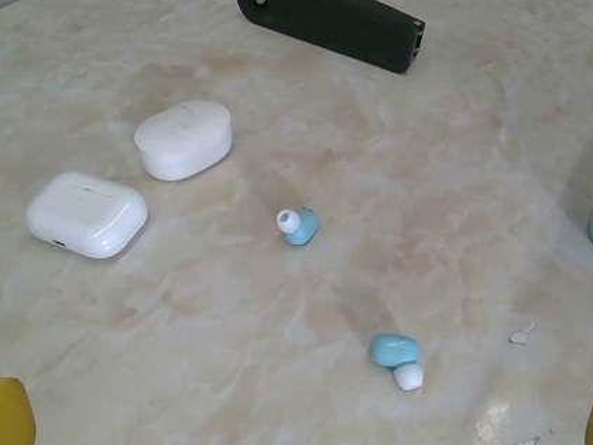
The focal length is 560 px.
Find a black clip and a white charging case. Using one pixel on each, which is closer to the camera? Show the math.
Black clip: pixel (301, 3), depth ≈ 42.7 cm
White charging case: pixel (188, 137), depth ≈ 31.9 cm
Compare the depths: 31.9 < 42.7
Answer: white charging case
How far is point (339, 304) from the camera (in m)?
0.269
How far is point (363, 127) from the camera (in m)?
0.365
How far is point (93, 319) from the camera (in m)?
0.262
